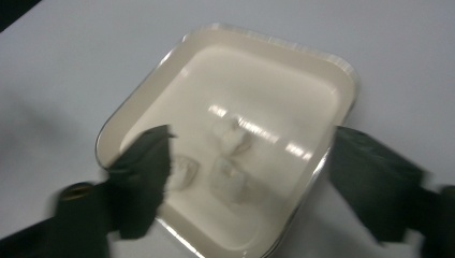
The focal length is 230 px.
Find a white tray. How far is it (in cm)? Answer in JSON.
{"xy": [234, 74], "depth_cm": 19.7}
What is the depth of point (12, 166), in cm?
20.9
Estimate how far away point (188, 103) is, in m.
0.194
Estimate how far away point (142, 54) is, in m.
0.242
